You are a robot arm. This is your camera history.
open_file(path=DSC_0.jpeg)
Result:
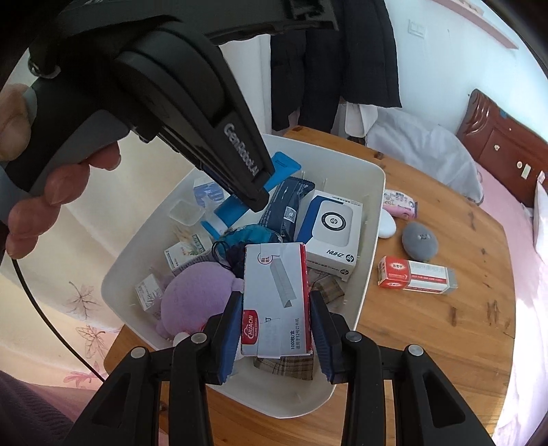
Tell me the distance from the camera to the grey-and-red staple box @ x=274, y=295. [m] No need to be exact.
about 0.11 m
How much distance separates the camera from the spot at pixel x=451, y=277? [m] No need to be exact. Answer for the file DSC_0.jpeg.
about 0.24 m
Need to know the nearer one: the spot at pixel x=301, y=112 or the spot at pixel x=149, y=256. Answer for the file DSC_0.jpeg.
the spot at pixel x=149, y=256
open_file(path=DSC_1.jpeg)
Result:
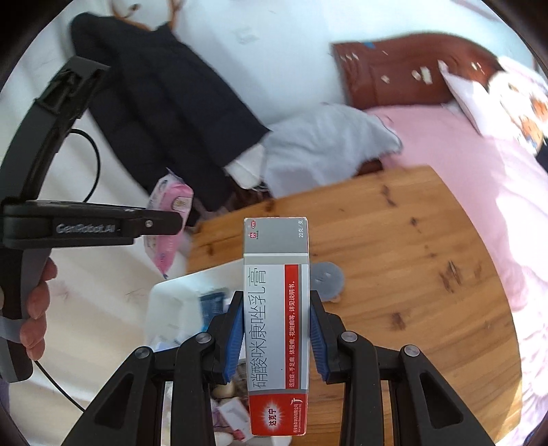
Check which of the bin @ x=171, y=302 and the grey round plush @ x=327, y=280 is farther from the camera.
the bin
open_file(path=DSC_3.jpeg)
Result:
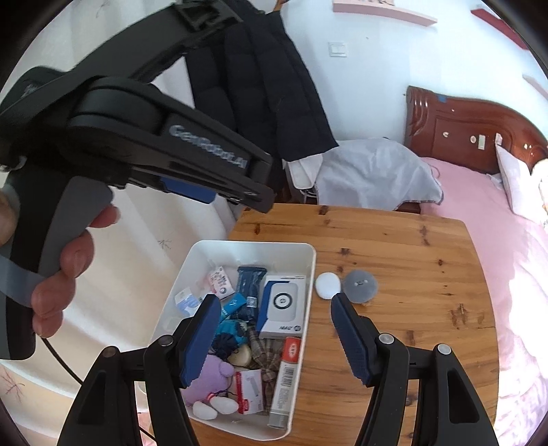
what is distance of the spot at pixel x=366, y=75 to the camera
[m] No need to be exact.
about 0.76 m
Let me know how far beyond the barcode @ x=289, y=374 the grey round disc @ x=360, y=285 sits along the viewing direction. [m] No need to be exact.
about 0.11 m
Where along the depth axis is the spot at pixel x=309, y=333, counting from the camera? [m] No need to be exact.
about 0.34 m
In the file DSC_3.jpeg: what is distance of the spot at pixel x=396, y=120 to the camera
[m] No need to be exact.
about 0.88 m
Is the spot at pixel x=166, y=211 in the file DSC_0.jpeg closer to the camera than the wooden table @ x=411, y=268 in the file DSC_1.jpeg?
yes
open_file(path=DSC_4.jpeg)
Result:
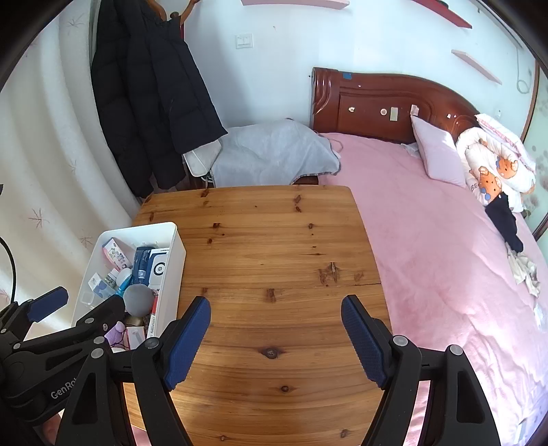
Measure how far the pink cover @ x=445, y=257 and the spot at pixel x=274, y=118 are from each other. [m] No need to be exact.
about 1.12 m
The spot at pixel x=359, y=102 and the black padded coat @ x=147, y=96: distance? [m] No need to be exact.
about 1.00 m
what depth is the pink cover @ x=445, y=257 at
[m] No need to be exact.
about 0.57 m
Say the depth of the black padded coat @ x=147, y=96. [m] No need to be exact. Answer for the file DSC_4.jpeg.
about 0.49 m
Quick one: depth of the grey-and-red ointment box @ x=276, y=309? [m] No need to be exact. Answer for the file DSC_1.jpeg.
about 0.10 m
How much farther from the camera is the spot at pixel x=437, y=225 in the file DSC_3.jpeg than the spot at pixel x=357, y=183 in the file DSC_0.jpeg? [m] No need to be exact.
0.15 m
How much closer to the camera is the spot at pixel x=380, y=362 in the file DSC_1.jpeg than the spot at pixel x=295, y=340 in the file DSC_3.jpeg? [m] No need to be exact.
0.22 m
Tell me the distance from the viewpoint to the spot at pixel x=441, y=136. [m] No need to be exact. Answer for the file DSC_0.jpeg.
about 0.58 m
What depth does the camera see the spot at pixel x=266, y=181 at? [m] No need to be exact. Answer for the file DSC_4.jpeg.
about 0.87 m
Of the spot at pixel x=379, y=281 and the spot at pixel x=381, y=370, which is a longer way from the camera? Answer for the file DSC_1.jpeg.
the spot at pixel x=379, y=281
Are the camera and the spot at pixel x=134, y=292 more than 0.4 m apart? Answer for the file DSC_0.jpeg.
no
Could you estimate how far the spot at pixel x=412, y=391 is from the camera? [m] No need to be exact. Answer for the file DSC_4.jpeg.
about 0.04 m
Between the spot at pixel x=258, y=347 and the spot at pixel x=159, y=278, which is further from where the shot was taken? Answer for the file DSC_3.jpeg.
the spot at pixel x=159, y=278
